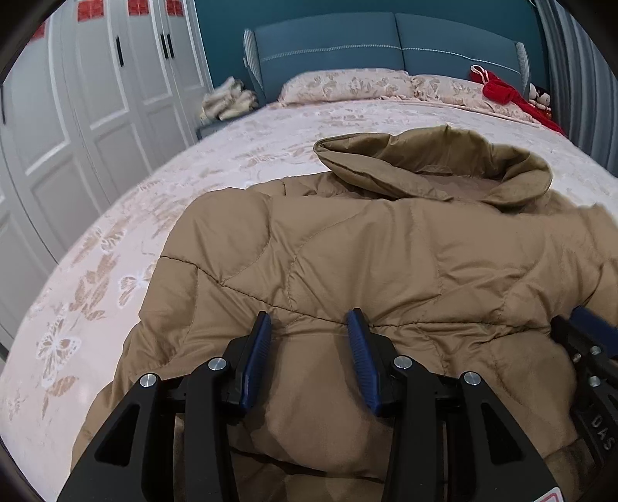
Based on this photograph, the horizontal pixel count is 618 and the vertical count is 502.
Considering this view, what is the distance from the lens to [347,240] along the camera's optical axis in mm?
129

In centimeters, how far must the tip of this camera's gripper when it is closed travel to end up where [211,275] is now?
6.6

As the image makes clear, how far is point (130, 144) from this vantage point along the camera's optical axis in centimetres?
89.0

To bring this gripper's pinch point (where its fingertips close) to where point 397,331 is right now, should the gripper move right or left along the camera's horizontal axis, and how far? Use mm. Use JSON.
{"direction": "right", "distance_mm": 42}

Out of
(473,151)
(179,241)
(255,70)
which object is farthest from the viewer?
(255,70)

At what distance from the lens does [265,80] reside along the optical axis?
1.192 m

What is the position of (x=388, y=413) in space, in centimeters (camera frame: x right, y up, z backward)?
(2.4, -4.8, -6.1)

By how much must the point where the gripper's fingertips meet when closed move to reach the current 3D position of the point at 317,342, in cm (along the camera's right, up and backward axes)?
(0.4, -0.5, 2.1)

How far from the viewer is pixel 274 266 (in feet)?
0.457

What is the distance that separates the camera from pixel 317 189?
0.731 feet

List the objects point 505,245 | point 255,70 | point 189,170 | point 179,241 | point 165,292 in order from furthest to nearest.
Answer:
point 255,70 > point 189,170 > point 179,241 > point 165,292 > point 505,245

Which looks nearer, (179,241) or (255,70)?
(179,241)

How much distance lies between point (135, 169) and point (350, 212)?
4.390 feet

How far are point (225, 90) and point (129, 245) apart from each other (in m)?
1.552

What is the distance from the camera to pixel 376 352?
0.265 ft

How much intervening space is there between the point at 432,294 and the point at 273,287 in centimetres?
8.4

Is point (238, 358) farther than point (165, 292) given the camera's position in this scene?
No

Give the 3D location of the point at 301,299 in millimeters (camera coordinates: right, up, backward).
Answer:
(-5, -21, -126)

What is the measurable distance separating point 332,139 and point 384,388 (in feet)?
0.769

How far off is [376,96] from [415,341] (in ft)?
3.729

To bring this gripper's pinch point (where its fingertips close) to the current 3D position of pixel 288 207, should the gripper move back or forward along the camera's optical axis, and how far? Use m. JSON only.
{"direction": "forward", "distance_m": 0.035}

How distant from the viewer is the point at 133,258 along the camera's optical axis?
226mm

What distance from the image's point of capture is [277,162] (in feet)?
1.191

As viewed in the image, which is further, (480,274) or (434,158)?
(434,158)

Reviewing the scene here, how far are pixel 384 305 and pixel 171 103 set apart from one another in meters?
1.700

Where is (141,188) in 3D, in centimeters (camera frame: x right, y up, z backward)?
(-37.2, 15.7, -41.8)

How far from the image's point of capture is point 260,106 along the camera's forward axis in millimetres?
1326
